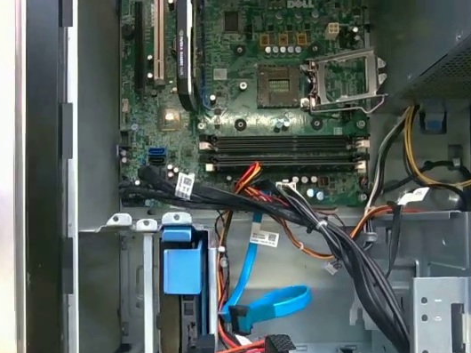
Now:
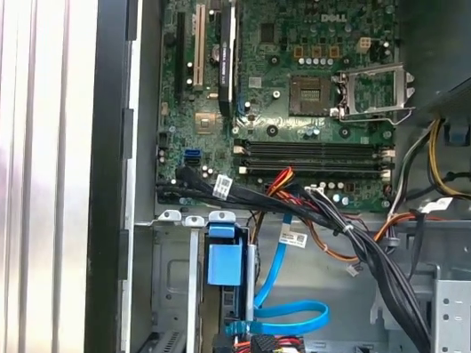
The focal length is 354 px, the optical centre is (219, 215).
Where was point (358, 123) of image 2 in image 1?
[330, 113]
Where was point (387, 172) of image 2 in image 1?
[362, 163]
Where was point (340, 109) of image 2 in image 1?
[311, 99]
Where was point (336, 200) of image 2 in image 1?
[310, 195]
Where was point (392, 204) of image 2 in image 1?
[369, 197]
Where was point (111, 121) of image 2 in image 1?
[46, 117]
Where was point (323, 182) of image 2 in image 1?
[295, 177]
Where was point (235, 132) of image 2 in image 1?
[201, 127]
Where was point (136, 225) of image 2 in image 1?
[81, 232]
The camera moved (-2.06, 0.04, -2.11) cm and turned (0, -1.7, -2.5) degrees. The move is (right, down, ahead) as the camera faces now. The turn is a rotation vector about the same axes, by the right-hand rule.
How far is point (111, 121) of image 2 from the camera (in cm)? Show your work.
In image 1: (46, 117)
Lens distortion: small
Without the rotation = (46, 117) rotated by (0, 1.7, 2.5) degrees = (63, 111)
Shift in x = 63 - 111 = -48 px
Pixels from centre = 63 - 219 = -156 px
Depth = (focal length * move right - pixels from centre * move ahead) / shift = (354 * (-2.06) - (-156) * (-2.11)) / (-48) = (-729.24 - 329.16) / (-48) = -1058.4 / (-48) = 22.1 cm
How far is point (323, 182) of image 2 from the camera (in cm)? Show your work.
In image 1: (295, 177)
Lens distortion: small
Without the rotation = (295, 177) rotated by (0, 1.7, 2.5) degrees = (308, 180)
Shift in x = 308 - 323 = -15 px
Pixels from centre = 308 - 219 = 89 px
Depth = (focal length * move right - pixels from centre * move ahead) / shift = (354 * (-2.06) - 89 * (-2.11)) / (-15) = (-729.24 - (-187.79)) / (-15) = -541.45 / (-15) = 36.1 cm
